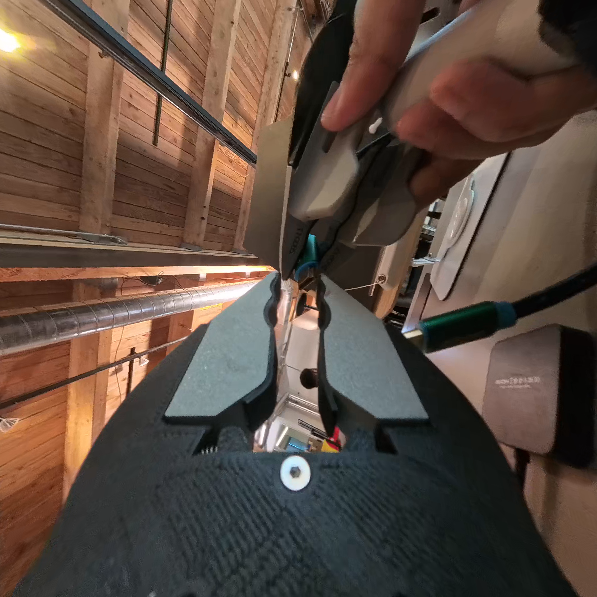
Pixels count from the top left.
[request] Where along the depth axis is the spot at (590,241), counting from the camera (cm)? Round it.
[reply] ~13 cm
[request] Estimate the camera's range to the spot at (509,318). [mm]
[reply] ~105 mm
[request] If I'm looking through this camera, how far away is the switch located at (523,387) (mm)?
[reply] ~131 mm
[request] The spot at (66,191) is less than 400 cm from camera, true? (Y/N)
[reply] Y
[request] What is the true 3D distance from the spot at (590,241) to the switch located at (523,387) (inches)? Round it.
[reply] ~3 in
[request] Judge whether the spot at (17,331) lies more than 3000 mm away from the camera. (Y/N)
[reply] N
